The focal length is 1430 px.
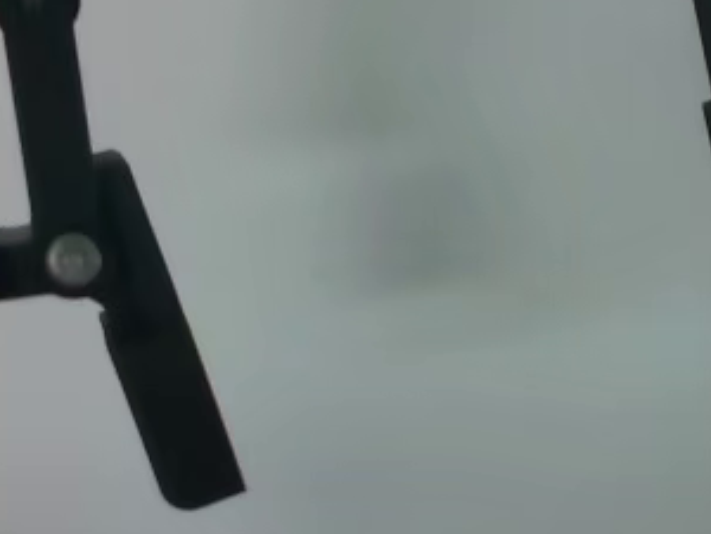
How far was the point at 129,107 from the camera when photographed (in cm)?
24.1

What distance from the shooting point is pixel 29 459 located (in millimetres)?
225

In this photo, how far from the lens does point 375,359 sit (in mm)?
220

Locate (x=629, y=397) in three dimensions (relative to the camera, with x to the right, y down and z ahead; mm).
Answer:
(41, 19, 211)

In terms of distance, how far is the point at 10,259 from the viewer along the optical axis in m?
0.140

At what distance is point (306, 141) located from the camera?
0.234 metres

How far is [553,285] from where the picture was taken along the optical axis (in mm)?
219

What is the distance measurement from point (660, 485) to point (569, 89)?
2.57 inches

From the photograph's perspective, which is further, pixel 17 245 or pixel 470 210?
pixel 470 210

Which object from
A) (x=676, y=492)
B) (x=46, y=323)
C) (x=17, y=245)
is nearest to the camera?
(x=17, y=245)

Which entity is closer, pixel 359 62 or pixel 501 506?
pixel 501 506

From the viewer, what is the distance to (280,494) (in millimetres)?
216

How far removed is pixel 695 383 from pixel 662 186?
0.032 meters

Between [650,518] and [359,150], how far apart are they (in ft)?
0.245

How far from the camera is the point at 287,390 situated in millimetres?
221

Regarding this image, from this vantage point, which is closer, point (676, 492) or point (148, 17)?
point (676, 492)

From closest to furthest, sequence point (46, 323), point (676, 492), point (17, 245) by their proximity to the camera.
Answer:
point (17, 245) → point (676, 492) → point (46, 323)

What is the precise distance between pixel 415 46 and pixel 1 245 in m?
0.111

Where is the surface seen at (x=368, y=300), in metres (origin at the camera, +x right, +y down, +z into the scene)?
(0.002, 0.005, 0.224)

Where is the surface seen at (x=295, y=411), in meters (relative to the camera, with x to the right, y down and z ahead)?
(-0.009, 0.022, 0.220)

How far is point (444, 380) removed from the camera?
21.7cm

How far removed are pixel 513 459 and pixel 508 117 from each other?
0.055 metres
